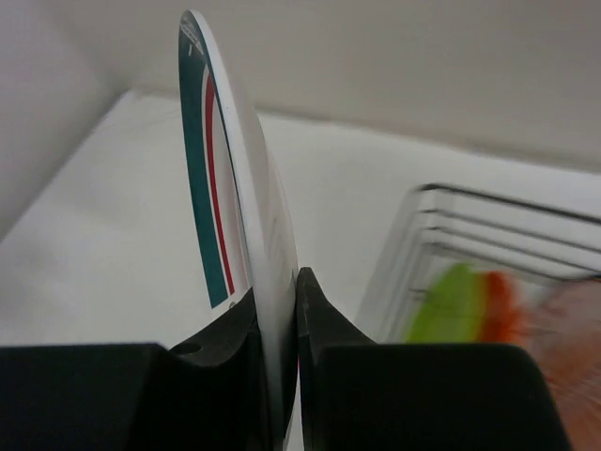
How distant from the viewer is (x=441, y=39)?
1.307 feet

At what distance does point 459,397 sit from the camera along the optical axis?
0.03m

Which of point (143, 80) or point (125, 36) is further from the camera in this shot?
point (143, 80)

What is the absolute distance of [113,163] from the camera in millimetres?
692

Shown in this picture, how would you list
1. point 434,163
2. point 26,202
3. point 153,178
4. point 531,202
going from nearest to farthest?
point 531,202, point 434,163, point 153,178, point 26,202

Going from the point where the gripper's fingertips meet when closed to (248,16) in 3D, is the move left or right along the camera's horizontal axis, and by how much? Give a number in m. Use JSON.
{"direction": "left", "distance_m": 0.069}

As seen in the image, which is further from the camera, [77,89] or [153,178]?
[77,89]

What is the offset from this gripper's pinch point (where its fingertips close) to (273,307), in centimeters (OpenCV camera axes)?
(-0.2, 0.2, -5.0)

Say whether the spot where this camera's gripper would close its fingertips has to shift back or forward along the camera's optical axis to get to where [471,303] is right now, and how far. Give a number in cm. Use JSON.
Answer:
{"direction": "forward", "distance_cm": 16.2}

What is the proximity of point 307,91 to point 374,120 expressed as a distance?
116 mm

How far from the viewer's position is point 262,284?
10.0 cm

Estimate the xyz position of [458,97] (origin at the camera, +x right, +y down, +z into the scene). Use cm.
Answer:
(19.3, -16.2, 45.5)

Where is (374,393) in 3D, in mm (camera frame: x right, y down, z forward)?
(6, 14, 31)

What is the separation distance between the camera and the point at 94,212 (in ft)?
2.11

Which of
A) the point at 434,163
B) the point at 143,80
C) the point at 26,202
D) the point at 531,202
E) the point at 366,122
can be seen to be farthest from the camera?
the point at 143,80

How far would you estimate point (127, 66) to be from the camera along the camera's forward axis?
0.76 metres

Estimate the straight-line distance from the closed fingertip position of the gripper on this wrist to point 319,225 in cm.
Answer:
35.0

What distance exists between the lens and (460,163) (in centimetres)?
48.0

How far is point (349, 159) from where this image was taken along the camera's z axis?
535 mm

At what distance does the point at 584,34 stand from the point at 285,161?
0.37 metres

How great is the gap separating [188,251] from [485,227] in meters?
0.39

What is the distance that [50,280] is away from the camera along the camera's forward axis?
1.963 ft

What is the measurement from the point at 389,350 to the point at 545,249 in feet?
1.46

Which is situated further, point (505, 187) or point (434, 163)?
point (434, 163)

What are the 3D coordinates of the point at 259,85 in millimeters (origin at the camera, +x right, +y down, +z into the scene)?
(-71, -239, 617)

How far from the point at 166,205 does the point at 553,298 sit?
21.08 inches

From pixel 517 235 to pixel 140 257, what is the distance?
50.9 centimetres
